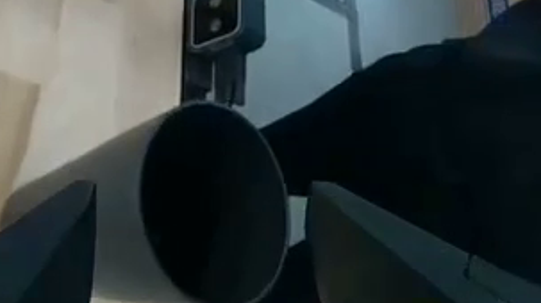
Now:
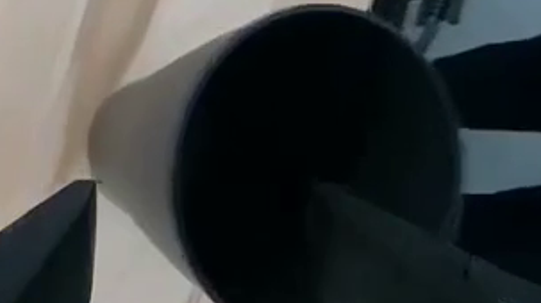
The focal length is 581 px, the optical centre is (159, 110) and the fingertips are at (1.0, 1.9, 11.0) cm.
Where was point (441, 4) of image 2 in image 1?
[230, 93]
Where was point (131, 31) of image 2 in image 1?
[16, 143]
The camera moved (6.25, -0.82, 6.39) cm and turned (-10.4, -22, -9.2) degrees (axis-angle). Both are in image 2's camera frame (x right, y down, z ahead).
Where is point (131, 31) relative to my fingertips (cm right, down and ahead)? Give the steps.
Match in image 1: (16, 143)
Lens distortion: small
Corrected for the turn = (16, 143) rotated by (10.4, 22, 9.2) degrees = (247, 32)
Disparity in x = 247 - 131 = 116 px
Pixels from centre = 247 - 159 = 88 px
Depth = (focal length * move right - pixels from centre * move ahead) / disparity = (581 * 6.25 - 88 * 6.39) / 116 = (3631.25 - 562.32) / 116 = 3068.93 / 116 = 26.5 cm
Right of the camera = (x - centre x) * depth / focal length = (131 - 159) * 26.5 / 581 = -1.3 cm
Down from the camera = (y - centre y) * depth / focal length = (31 - 110) * 26.5 / 581 = -3.6 cm
Offset = (right, down, depth) - fingertips = (-1.3, -3.6, 26.5) - (1.0, 1.9, 11.0) = (-2.3, -5.5, 15.5) cm
Would the fingertips close on that exact spot? no
